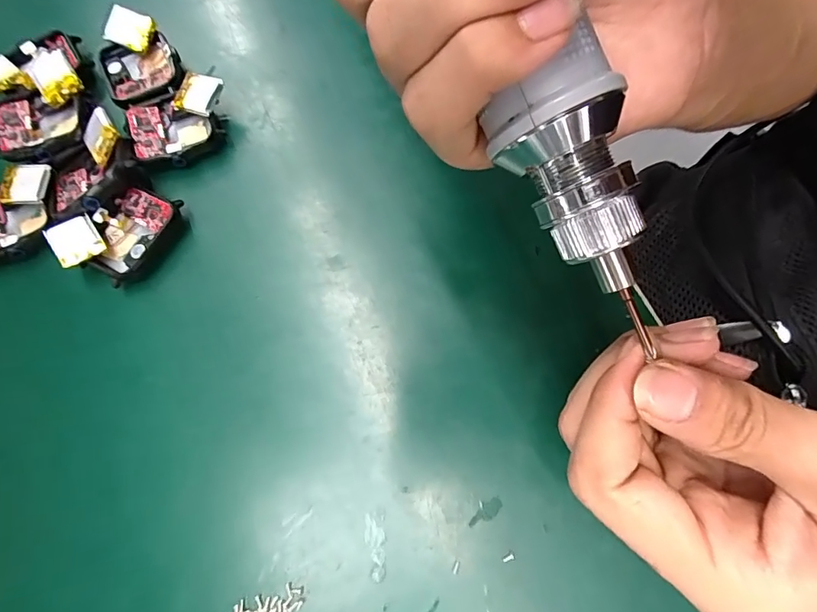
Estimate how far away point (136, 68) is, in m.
0.24
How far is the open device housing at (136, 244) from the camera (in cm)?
21.4
